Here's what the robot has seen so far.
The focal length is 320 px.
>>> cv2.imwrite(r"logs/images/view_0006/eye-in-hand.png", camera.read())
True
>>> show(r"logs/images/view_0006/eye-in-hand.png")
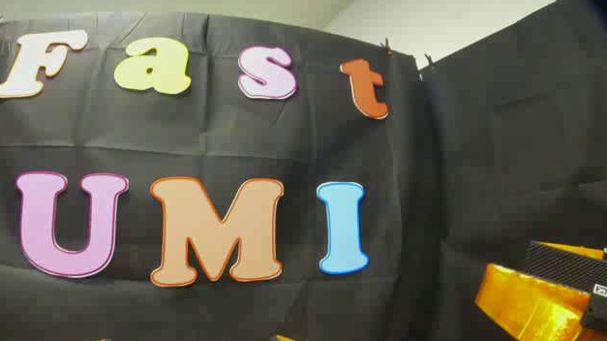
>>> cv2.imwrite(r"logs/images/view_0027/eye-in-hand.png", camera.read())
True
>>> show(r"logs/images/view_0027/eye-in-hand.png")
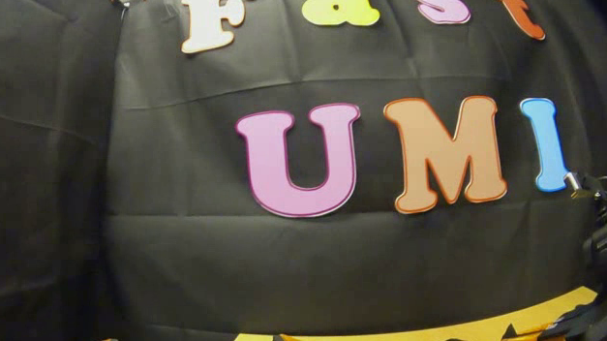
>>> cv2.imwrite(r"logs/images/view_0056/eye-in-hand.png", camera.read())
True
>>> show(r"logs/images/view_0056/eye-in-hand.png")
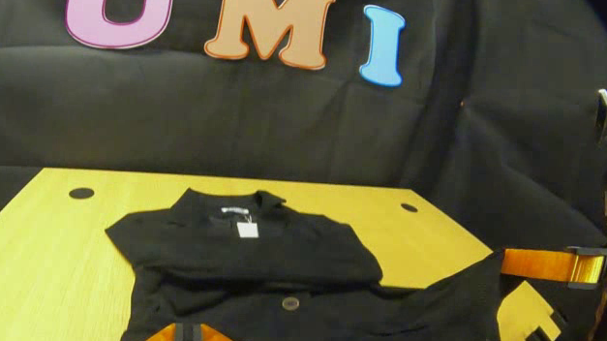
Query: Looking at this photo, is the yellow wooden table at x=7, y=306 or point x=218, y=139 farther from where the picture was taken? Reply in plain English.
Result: Point x=218, y=139, I'd say.
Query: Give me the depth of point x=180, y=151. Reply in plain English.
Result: Looks like 70.1 cm.
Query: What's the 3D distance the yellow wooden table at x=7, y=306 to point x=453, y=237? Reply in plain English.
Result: It comes to 88.3 cm.
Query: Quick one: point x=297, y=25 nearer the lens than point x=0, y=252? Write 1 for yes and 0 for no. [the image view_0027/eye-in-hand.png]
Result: 0
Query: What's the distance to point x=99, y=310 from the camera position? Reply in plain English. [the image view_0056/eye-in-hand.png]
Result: 23.3 cm, roughly.
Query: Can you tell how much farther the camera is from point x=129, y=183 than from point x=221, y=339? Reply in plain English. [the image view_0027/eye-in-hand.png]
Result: That's about 10.3 cm.
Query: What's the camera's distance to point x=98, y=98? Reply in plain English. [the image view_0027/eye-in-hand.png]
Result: That's 72.2 cm.
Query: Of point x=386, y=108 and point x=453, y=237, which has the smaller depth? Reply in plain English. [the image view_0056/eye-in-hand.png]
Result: That's point x=453, y=237.
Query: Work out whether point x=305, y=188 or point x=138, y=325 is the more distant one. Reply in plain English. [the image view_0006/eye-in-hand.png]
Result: Point x=305, y=188 is further away.
